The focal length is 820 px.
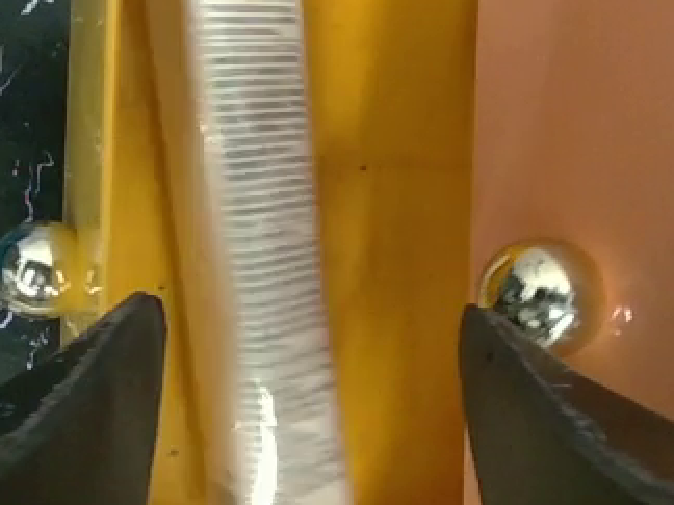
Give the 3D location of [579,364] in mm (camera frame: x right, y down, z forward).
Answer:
(45, 21, 152)

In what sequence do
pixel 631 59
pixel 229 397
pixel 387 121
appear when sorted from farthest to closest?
pixel 387 121
pixel 229 397
pixel 631 59

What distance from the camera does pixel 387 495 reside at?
0.265 m

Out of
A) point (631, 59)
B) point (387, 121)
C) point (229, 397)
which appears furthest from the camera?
point (387, 121)

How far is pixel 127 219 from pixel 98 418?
0.132m

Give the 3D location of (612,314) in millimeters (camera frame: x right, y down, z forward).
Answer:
(49, 11, 147)

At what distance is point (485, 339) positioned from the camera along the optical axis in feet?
0.431

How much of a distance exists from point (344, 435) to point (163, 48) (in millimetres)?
122

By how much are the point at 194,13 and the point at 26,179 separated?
0.127 metres

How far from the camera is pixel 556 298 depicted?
0.147m

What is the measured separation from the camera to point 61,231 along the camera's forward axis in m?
0.186

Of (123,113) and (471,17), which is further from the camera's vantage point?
(471,17)

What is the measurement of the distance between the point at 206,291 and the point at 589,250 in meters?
0.111

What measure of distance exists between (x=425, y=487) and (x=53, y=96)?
20.0 centimetres

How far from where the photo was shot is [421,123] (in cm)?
26.2

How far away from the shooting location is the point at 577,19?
157 millimetres

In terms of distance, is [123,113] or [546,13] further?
[123,113]

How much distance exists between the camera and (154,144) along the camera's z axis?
23.2 cm

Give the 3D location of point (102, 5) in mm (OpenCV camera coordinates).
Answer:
(-47, -49, 160)

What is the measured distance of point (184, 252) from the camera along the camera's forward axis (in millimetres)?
233

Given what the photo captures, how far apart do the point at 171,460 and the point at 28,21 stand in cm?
17.9

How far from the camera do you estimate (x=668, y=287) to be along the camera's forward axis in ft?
0.449

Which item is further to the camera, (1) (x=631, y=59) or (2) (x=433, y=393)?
(2) (x=433, y=393)
